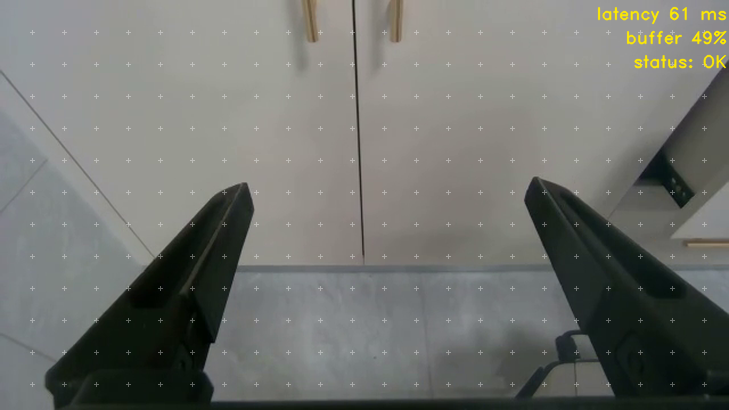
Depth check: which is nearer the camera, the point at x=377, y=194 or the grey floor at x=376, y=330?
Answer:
point at x=377, y=194
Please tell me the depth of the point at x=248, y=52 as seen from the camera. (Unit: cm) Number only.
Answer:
37.3
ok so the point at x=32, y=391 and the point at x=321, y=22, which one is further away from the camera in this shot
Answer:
point at x=32, y=391
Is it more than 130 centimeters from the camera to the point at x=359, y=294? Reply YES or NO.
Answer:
NO
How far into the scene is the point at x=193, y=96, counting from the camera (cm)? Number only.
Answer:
40.5
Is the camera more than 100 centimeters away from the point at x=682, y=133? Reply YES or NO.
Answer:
NO
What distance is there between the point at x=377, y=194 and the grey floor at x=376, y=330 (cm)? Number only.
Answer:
30.2
